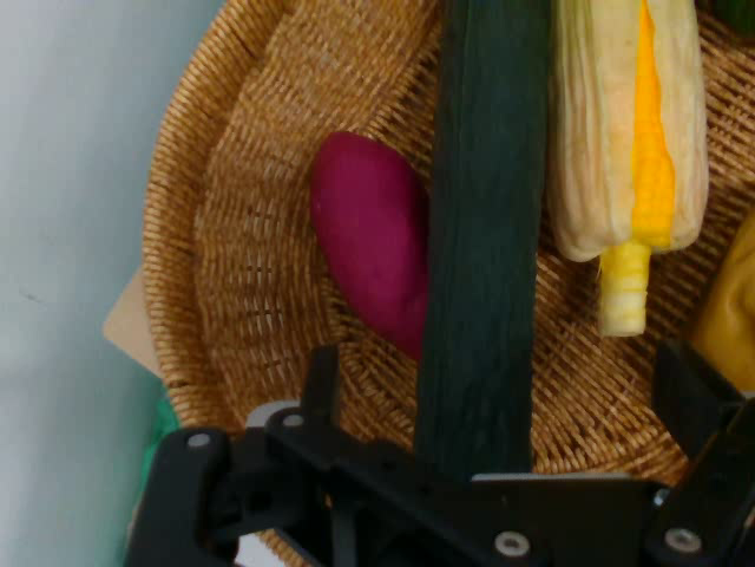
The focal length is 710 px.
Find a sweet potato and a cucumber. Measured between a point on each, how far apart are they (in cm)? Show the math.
Sweet potato: at (372, 254), depth ≈ 25.4 cm
Cucumber: at (484, 273), depth ≈ 22.4 cm
Difference across the image ≈ 3.6 cm
Depth difference = 25.4 − 22.4 = 3.0 cm
Straight-line distance = √(difference across the image² + depth difference²) = √(3.6² + 3.0²) = 4.7 cm
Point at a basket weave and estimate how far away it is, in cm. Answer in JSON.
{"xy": [236, 259], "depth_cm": 29.0}
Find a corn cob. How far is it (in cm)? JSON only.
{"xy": [632, 154], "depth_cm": 23.7}
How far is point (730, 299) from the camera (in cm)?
22.5
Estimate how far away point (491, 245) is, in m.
0.227
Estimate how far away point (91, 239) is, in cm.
48.8
